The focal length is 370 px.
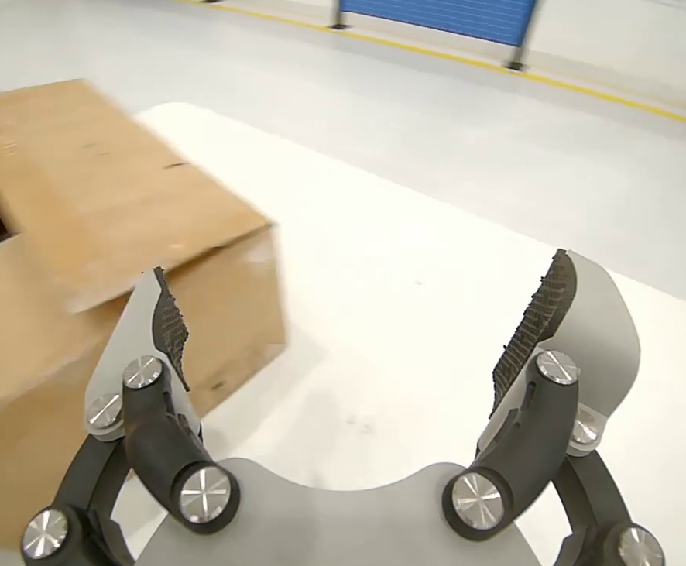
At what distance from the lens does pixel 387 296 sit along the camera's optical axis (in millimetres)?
403

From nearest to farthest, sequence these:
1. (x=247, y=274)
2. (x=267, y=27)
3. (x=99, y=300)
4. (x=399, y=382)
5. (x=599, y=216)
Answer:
(x=99, y=300), (x=247, y=274), (x=399, y=382), (x=599, y=216), (x=267, y=27)

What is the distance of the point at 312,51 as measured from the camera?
8.078 feet

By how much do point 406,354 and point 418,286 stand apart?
3.29 inches

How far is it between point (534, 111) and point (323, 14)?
1.961m

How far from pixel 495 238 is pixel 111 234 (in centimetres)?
40.1

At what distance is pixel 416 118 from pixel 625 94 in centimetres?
145.0

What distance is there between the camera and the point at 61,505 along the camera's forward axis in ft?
0.249

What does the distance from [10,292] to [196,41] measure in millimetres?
3031

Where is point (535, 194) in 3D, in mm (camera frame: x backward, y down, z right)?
(-1510, -354, 784)

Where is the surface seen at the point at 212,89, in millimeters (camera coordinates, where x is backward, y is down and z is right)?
(-2085, -1100, -784)

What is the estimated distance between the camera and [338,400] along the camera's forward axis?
0.337 metres

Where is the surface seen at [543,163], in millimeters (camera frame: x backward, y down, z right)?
(-1656, -537, 911)

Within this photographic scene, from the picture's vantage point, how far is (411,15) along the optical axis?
250.7 cm

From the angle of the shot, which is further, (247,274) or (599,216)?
(599,216)

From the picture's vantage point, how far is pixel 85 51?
7.846ft

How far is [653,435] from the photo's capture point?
1.044 ft

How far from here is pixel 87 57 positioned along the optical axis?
2.332 meters

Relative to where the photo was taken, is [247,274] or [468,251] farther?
[468,251]

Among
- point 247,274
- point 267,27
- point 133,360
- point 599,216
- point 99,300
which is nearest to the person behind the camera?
point 133,360

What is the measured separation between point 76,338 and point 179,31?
3.318 metres

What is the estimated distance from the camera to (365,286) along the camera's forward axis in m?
0.412

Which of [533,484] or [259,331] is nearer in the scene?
[533,484]
